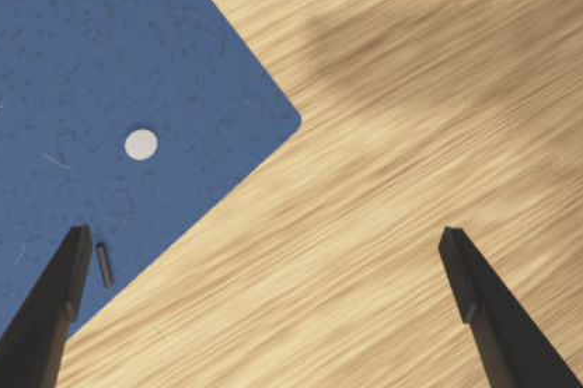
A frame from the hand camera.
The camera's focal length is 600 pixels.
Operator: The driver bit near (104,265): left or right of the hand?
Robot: Left.
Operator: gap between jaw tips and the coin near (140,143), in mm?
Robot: 214 mm.
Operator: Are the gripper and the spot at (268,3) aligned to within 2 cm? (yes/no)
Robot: No.
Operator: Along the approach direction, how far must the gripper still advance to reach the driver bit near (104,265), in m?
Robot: 0.133 m.
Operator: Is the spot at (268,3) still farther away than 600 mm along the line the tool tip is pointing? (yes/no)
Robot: No.
